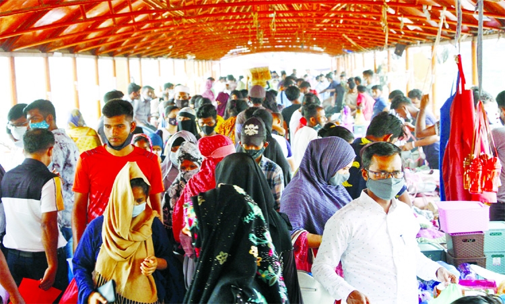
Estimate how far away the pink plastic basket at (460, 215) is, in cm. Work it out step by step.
Opposite edges: (438, 216), (489, 217)
Real size ≈ 37.0 cm
Apparent size = sqrt((489 - 438)^2 + (217 - 216)^2) = 51 px
Focal length ≈ 540 px
Distance = focal length * real size / apparent size = 540 * 37.0 / 51 = 391.8 cm
